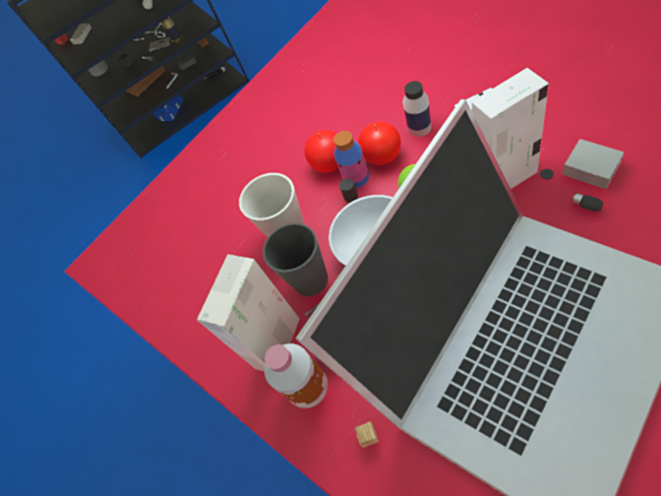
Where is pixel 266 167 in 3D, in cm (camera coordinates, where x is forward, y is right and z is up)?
(95.1, -11.9, 14.8)

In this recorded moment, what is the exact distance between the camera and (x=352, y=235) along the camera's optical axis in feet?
2.662

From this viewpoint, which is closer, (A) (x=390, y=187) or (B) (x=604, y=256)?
(B) (x=604, y=256)

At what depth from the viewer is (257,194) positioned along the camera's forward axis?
81.2cm

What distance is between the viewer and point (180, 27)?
2.040m

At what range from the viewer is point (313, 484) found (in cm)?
131.5

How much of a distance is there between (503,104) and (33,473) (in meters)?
1.642

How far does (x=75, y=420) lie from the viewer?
1591 millimetres

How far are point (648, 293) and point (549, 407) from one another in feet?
0.659

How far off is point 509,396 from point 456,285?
0.150 m

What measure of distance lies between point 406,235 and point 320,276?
0.196m

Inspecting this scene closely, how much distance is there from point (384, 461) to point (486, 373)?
0.555ft

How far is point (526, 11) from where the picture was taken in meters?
0.990

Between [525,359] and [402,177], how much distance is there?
12.73 inches

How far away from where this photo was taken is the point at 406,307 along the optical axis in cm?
61.2

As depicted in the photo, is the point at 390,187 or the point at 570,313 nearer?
the point at 570,313

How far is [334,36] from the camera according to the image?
1.100 metres

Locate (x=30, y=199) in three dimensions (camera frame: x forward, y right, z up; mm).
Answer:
(2190, -1256, 204)

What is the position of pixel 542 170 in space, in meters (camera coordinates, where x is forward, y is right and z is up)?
(0.793, 0.332, 0.121)

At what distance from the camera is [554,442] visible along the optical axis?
1.930 feet
